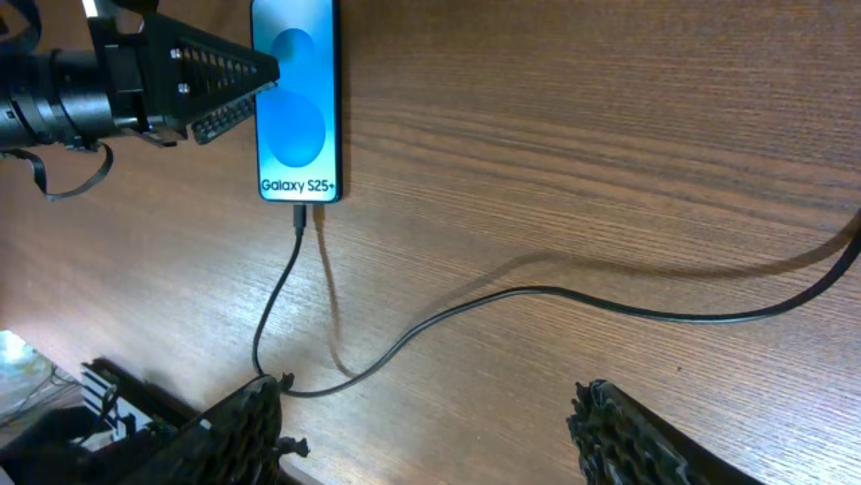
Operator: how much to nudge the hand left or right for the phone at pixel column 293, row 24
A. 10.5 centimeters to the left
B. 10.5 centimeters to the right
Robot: A
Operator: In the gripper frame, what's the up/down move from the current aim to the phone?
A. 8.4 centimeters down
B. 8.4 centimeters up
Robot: B
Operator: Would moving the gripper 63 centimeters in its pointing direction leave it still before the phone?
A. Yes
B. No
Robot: B
